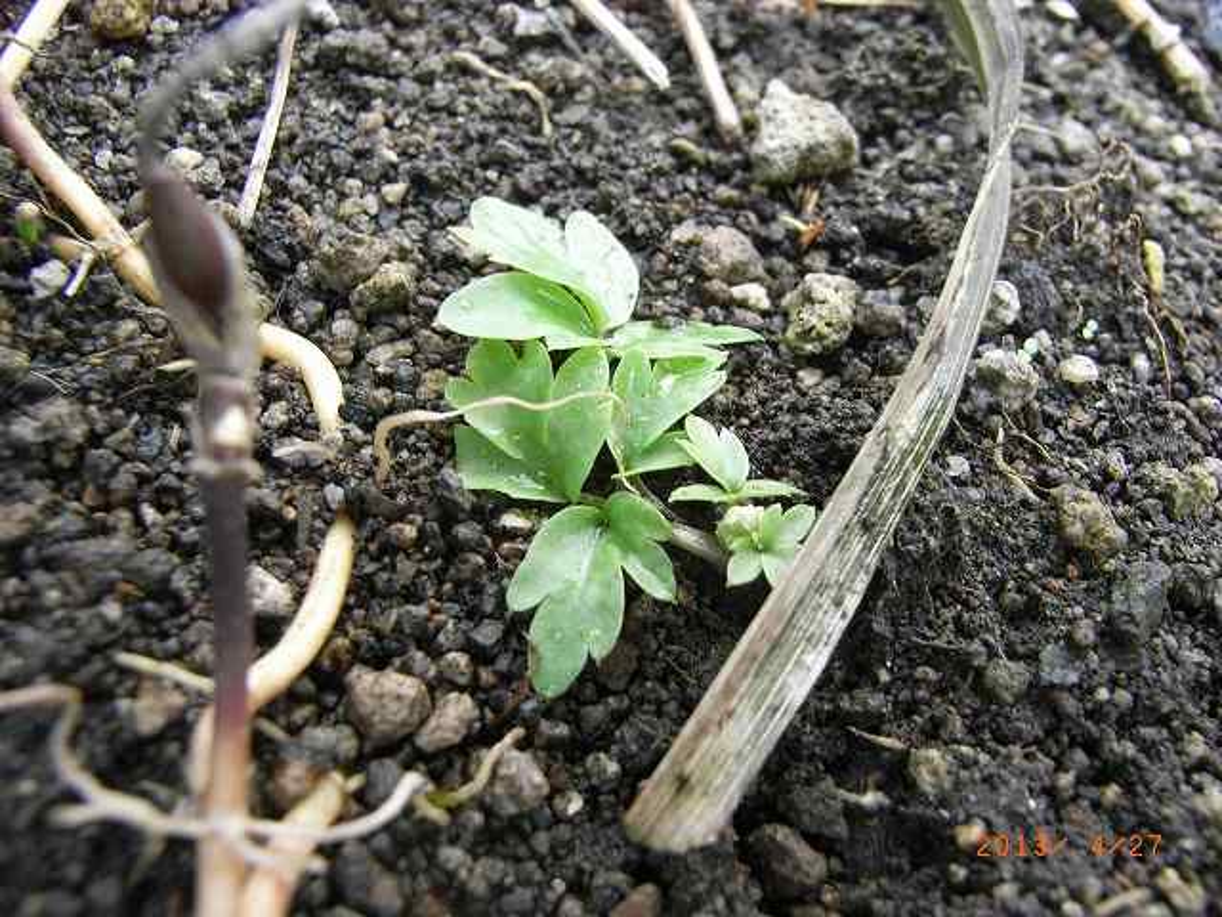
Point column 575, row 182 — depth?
roughly 20.3 centimetres
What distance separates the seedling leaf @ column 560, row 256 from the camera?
roughly 18.4 centimetres
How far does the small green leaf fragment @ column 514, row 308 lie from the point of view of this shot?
roughly 17.9 centimetres
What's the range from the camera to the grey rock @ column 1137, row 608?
roughly 17.4 centimetres
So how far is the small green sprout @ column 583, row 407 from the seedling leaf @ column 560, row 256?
roughly 2.0 centimetres
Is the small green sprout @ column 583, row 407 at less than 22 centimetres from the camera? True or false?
true
